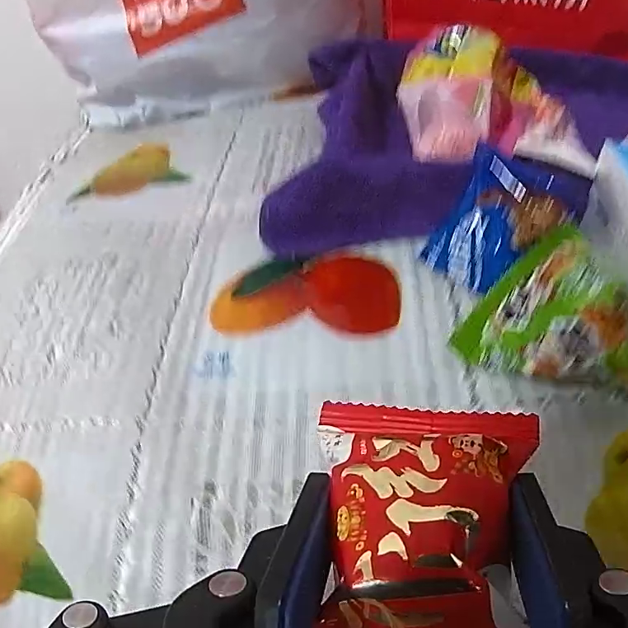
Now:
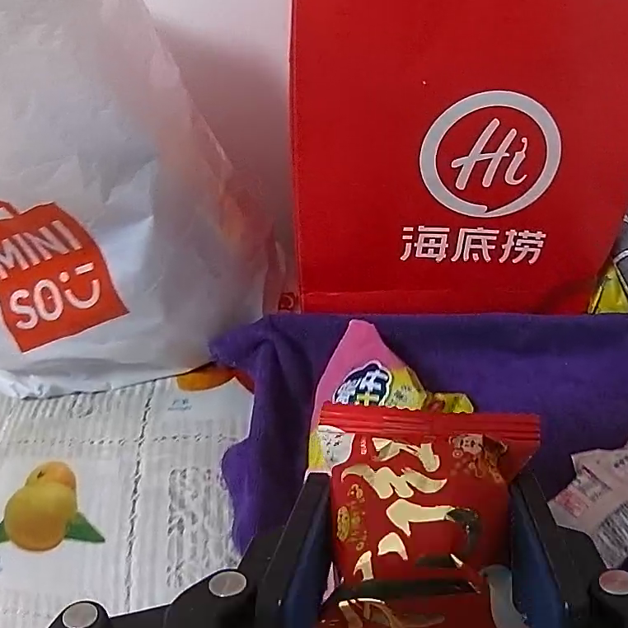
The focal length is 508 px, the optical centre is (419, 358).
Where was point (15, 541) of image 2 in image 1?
[95, 195]
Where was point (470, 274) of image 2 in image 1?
[531, 14]
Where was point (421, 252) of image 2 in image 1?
out of view
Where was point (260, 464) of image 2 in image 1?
[354, 92]
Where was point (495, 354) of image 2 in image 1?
[559, 82]
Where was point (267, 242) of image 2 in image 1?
out of view
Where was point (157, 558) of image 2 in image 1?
[242, 180]
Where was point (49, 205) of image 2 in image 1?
out of view
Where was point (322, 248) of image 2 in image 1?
out of view
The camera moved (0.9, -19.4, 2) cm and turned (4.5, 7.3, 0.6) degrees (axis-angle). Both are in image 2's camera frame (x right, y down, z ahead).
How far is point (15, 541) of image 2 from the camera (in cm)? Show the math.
Match in image 1: (95, 195)
Lens distortion: too large to triangulate
Estimated depth ≈ 22.1 cm
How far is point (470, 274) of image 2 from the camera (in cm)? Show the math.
Match in image 1: (531, 14)
Lens distortion: too large to triangulate
Estimated depth ≈ 34.0 cm
